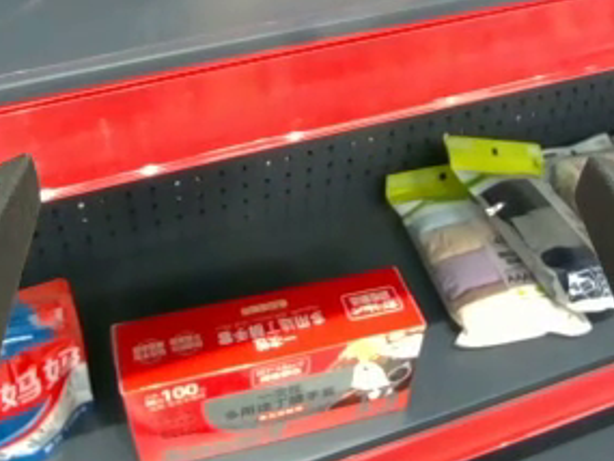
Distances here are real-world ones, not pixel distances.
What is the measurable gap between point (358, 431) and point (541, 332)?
0.210 meters

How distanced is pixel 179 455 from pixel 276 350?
0.418ft

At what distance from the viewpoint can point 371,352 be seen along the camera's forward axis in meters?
0.550

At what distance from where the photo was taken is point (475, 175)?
0.740m

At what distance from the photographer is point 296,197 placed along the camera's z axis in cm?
77.7

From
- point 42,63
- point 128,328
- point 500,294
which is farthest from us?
point 500,294

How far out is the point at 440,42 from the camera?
0.307 meters

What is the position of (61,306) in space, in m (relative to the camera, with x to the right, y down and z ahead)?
(-0.176, 0.055, 0.491)

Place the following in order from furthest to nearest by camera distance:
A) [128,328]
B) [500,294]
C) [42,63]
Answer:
1. [500,294]
2. [128,328]
3. [42,63]

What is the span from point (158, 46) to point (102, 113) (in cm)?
3.5

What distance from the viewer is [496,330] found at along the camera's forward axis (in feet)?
2.204

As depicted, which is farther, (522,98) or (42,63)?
(522,98)

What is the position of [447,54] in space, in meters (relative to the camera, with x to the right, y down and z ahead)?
(0.060, -0.077, 0.312)

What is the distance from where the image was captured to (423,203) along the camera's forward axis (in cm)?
77.3

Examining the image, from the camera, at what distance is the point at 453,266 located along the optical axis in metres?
0.713

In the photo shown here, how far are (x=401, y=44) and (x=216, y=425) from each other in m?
0.357

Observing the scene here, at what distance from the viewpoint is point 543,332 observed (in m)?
0.688

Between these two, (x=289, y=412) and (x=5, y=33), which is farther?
(x=289, y=412)

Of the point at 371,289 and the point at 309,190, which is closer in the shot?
the point at 371,289

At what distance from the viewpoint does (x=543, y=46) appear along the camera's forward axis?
1.081 feet

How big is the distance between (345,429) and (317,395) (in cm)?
6.0

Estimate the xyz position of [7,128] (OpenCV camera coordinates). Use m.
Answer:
(-0.112, -0.038, 0.252)

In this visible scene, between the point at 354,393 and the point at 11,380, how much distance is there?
0.875ft
